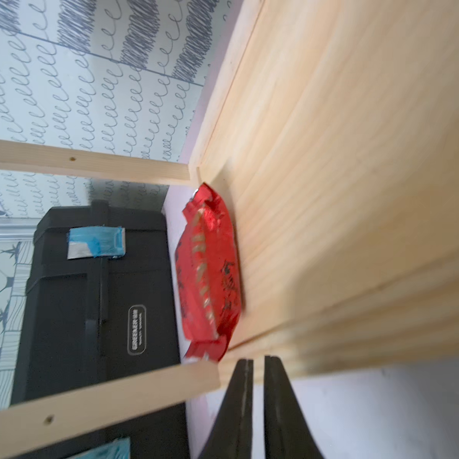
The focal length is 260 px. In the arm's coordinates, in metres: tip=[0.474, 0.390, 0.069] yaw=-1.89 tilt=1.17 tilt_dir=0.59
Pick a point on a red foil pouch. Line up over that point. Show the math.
Red foil pouch: pixel (206, 259)
Spot straight below the gripper: (301, 361)
Error right in the image ≈ -0.054 m
Error up in the image ≈ 0.039 m
Image right, in the arm's axes = (cos(yaw), sin(yaw)) = (cos(-1.89), sin(-1.89)) = (-0.314, -0.949)
Image up, in the arm's axes = (-sin(yaw), cos(yaw)) = (0.949, -0.314)
Move = error right × image right + error up × image up = -0.054 × (-0.314, -0.949) + 0.039 × (0.949, -0.314) = (0.054, 0.039) m
Goal = tip + move = (0.474, 0.390) + (0.054, 0.039) = (0.528, 0.429) m
Distance to move = √(0.054² + 0.039²) = 0.067 m
Lined up before moving (within 0.02 m)? 0.067 ≥ 0.02, so no
